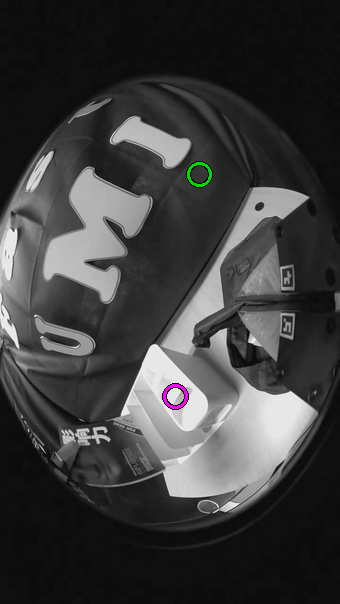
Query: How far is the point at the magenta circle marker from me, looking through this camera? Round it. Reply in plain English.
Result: The point at the magenta circle marker is at a depth of 29 centimetres.
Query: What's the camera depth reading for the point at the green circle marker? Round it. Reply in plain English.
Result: Looking through the camera, the point at the green circle marker is about 38 centimetres away.
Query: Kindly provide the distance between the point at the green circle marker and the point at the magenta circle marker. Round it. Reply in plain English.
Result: The vector from the point at the green circle marker to the point at the magenta circle marker has a length of 66 centimetres.
